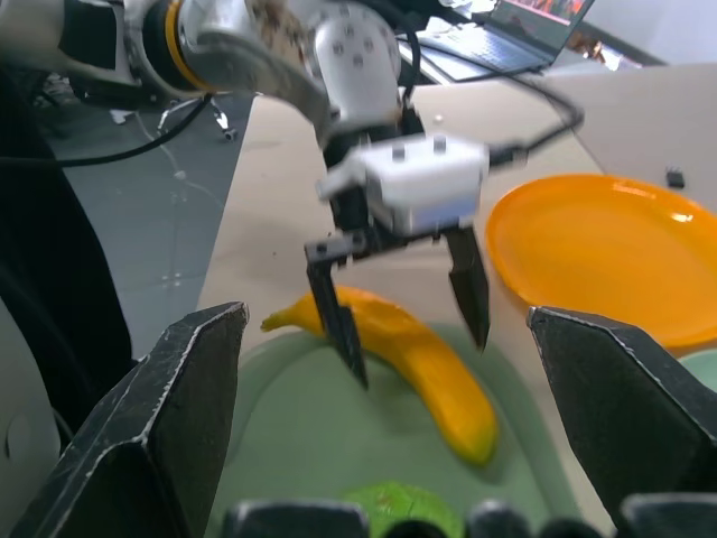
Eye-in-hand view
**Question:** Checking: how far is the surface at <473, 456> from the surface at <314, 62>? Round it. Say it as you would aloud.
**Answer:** twenty-two centimetres

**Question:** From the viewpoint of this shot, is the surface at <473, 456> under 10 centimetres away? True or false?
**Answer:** false

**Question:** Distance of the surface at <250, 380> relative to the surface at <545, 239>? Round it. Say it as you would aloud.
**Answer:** twenty-eight centimetres

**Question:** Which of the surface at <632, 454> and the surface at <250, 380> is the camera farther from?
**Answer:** the surface at <250, 380>

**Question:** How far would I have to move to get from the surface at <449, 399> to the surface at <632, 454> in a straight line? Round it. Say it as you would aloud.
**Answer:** eighteen centimetres

